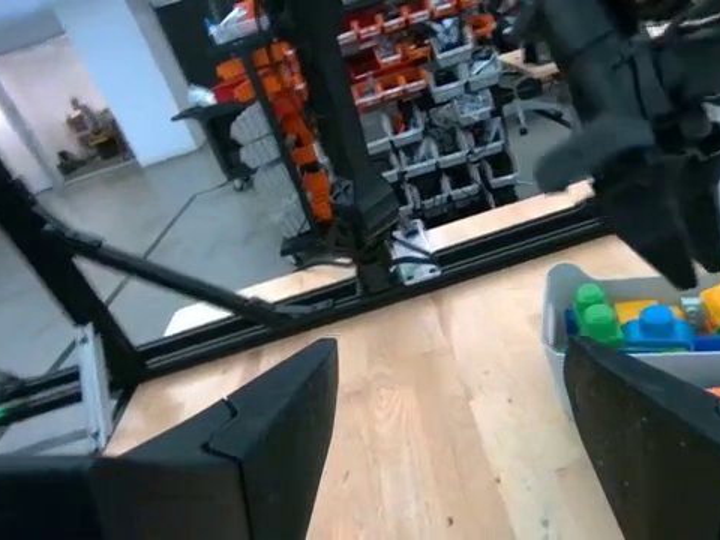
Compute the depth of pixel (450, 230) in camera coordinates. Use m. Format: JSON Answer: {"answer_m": 0.77}
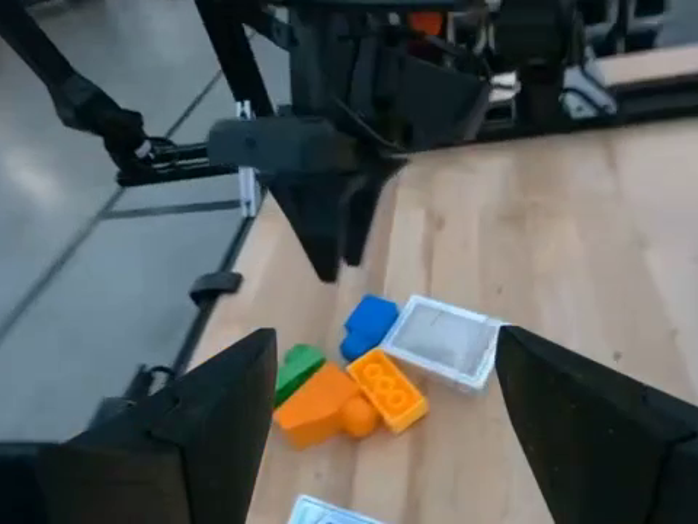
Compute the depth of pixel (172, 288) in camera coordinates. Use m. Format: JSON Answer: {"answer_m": 1.94}
